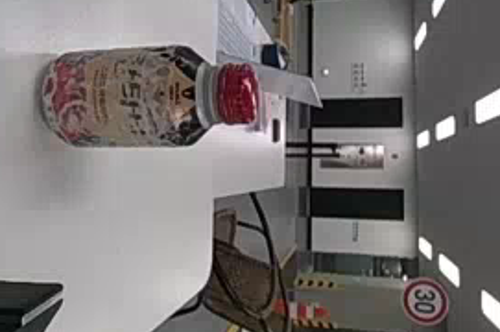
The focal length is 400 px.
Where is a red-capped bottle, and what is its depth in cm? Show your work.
Pixel: (144, 96)
Edges: (43, 96), (259, 96)
Size in the image = 259 - 43 = 216 px
Actual size ≈ 13.4 cm
Distance = focal length * actual size / size in the image = 400 * 13.4 / 216 = 24.8 cm
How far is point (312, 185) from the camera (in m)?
8.958
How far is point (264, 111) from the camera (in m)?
1.402
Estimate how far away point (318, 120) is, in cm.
894.6
